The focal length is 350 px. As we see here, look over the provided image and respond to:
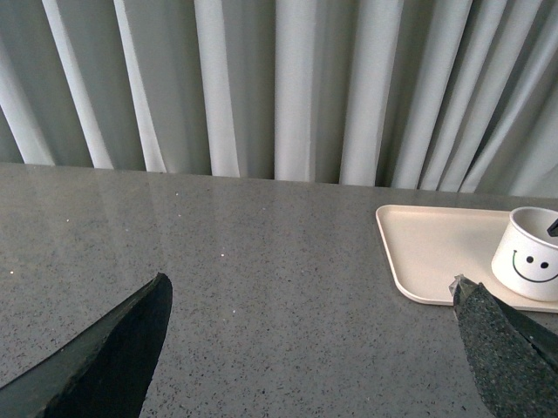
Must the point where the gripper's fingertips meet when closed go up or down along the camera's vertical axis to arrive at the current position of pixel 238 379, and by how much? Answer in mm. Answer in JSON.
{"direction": "down", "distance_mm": 135}

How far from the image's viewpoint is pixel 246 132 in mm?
666

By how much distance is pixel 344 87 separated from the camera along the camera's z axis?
612mm

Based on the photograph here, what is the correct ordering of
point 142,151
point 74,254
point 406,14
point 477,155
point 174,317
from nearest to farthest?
1. point 174,317
2. point 74,254
3. point 406,14
4. point 477,155
5. point 142,151

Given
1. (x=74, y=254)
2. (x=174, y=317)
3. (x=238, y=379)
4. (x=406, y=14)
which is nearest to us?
(x=238, y=379)

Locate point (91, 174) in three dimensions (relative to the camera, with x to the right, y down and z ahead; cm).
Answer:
(-38.3, -8.1, 70.8)

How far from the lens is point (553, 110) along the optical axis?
1.868ft

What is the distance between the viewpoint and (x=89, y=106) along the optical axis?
0.640m

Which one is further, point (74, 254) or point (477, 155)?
point (477, 155)

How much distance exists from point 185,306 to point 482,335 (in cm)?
36.5

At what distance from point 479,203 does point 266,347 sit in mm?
491

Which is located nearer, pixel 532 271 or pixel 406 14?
pixel 532 271

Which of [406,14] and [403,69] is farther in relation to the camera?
[403,69]

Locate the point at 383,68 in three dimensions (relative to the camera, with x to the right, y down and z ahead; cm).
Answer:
(16.7, -23.3, 55.1)

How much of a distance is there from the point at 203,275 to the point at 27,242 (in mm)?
283

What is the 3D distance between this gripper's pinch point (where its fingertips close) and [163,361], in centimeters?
29.7

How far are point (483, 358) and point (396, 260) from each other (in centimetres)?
41.8

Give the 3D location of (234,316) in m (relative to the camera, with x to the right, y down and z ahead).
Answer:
(-0.049, 0.116, 0.394)

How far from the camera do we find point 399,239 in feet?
1.737

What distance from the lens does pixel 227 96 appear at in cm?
60.4

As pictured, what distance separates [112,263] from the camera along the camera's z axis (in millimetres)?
470

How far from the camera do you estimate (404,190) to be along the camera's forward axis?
26.32 inches

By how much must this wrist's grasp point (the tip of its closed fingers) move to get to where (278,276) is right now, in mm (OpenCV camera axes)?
(-8, 60, 351)

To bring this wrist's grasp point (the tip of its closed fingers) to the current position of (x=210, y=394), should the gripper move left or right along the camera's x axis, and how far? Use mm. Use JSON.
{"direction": "left", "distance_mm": 70}

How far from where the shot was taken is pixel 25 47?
2.039 feet

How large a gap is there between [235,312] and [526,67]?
1.871 feet

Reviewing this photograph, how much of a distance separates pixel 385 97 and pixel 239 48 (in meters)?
0.258
